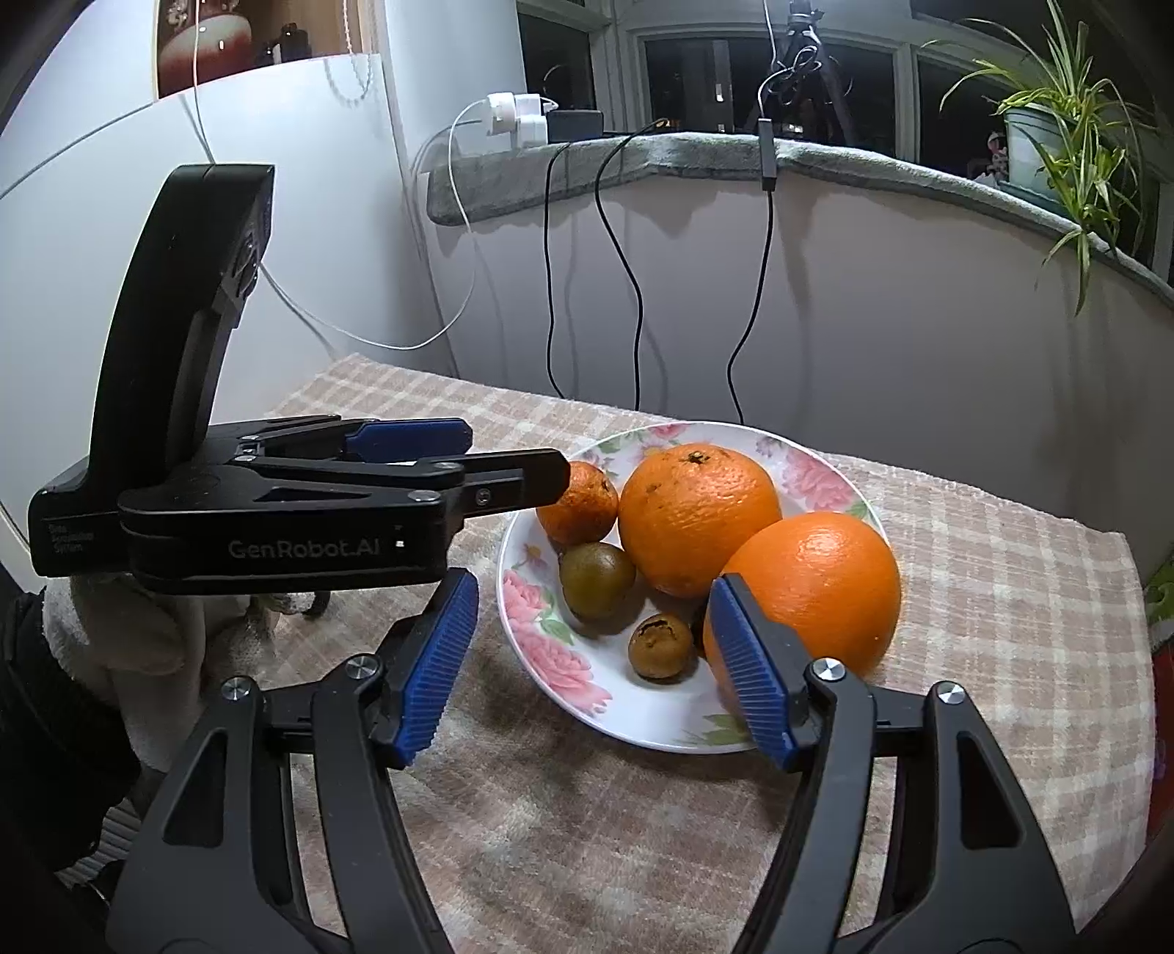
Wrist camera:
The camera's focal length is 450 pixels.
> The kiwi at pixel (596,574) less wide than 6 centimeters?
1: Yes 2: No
1
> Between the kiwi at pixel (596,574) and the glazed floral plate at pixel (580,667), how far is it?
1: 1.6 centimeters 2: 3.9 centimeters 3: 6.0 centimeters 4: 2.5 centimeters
2
